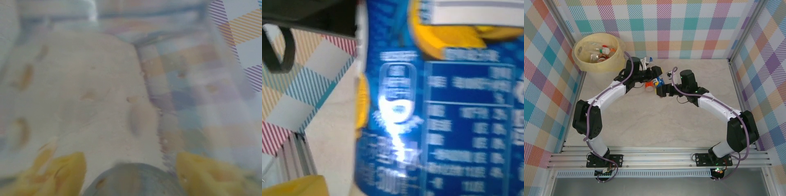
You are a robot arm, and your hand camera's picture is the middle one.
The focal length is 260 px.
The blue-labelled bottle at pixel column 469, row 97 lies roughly 5 cm from the fingertips.
